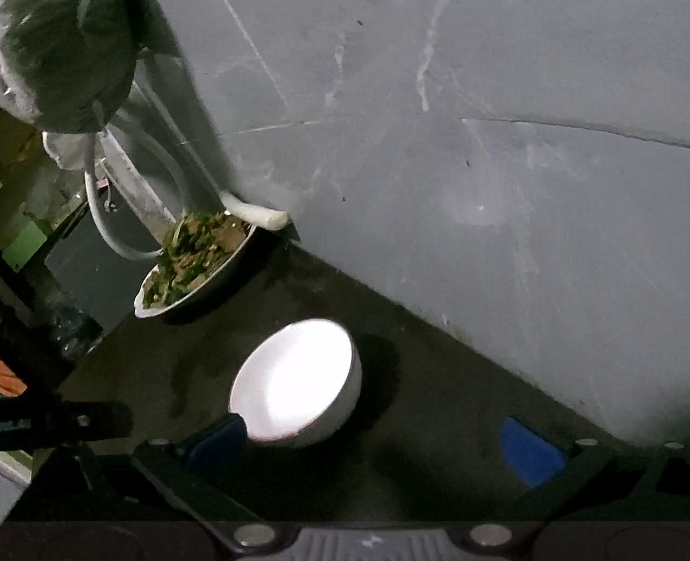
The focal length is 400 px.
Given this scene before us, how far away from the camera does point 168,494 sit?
0.066m

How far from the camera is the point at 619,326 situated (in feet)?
0.388

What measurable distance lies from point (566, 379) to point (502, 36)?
6.01 inches

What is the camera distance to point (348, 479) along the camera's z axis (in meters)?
0.206

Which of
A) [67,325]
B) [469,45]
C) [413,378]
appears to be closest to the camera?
[469,45]

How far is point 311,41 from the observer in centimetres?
15.8

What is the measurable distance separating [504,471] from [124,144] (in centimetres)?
79.0

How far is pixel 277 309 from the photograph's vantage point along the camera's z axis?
0.363m

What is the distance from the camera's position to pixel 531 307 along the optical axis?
0.530ft

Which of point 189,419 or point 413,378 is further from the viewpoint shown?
point 189,419

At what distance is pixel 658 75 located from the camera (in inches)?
2.32

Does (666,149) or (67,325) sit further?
(67,325)

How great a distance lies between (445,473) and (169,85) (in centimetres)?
47.8

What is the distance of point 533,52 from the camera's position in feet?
0.275

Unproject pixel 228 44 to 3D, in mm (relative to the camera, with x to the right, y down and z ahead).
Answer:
(-76, -152, 225)

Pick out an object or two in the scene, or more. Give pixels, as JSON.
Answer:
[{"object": "plastic bag", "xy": [53, 35]}]

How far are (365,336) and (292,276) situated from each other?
0.135 metres

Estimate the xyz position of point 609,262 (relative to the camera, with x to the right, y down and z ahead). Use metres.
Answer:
(0.080, -0.007, 0.107)
